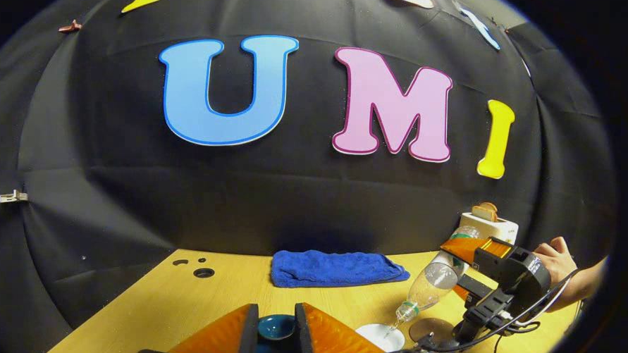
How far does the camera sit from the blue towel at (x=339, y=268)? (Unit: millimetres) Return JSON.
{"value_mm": 514}
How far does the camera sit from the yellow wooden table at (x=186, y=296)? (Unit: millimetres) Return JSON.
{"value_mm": 316}
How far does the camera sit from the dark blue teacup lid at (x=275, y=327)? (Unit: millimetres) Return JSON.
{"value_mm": 102}
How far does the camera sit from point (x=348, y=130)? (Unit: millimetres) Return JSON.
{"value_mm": 496}
